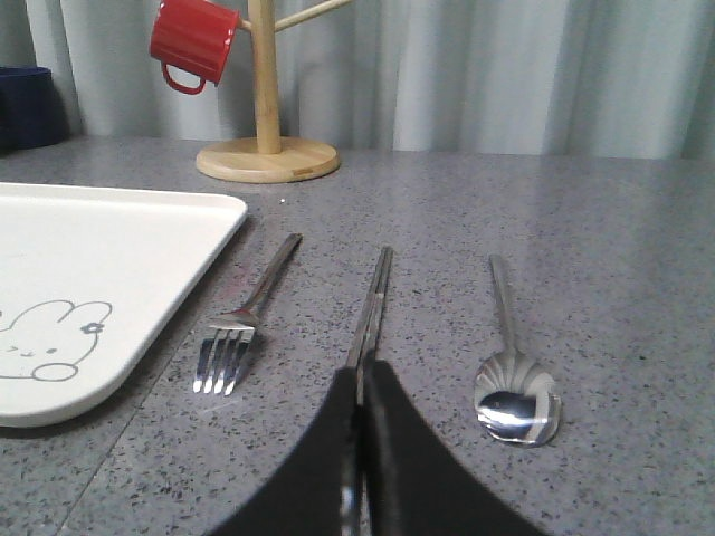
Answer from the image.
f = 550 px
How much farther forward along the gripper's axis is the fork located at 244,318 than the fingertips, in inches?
6.6 in.
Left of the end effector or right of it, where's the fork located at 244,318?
Left.
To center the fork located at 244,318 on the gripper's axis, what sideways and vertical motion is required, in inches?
2.5 in left, 2.6 in down.
